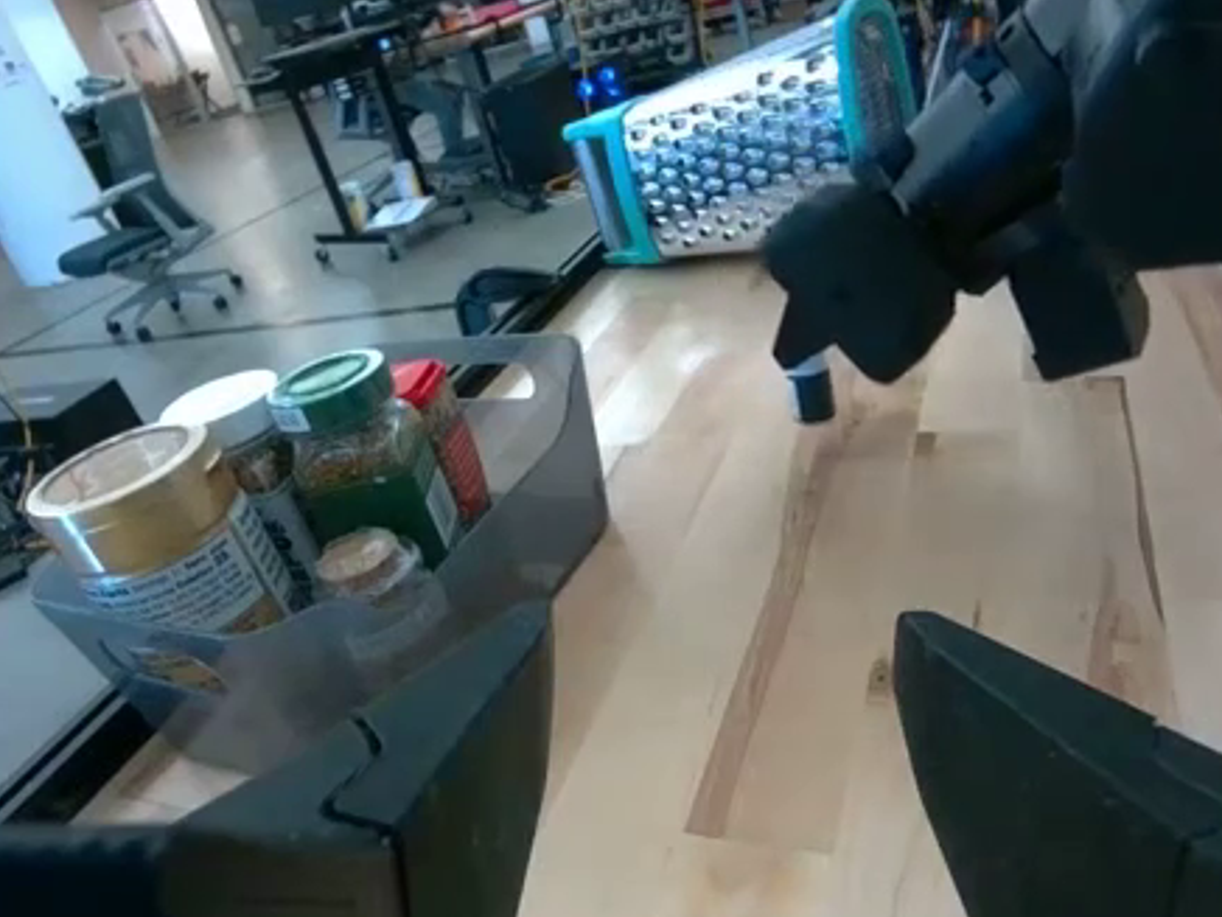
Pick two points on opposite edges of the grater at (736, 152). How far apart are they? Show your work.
True size ~ 23.3 cm
Endpoints: (598, 215), (908, 76)
Size in pixels = sqrt((908 - 598)**2 + (215 - 76)**2) = 340 px
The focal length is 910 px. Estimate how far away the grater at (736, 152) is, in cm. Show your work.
Distance = focal length * true size / size in pixels = 910 * 23.3 / 340 = 62.4 cm
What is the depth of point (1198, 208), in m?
0.213
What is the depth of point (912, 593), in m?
0.326
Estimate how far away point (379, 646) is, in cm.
28.5
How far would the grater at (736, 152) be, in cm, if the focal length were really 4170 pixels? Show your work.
Distance = focal length * true size / size in pixels = 4170 * 23.3 / 340 = 285.8 cm
